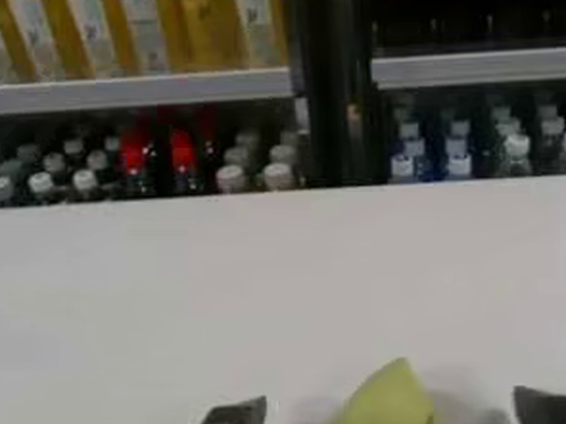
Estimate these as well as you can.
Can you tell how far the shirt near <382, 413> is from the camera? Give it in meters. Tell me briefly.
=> In this image, the depth of the shirt near <382, 413> is roughly 0.202 m.
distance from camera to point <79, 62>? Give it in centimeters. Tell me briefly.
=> Looking through the camera, point <79, 62> is about 92.2 cm away.
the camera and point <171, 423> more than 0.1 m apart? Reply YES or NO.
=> YES.
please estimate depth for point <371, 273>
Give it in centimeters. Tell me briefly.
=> The estimated depth of point <371, 273> from the camera is 29.8 cm.
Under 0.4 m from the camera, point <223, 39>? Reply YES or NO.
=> NO.
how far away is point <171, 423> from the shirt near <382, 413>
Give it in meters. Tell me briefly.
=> The distance separating the shirt near <382, 413> and point <171, 423> is roughly 0.082 m.
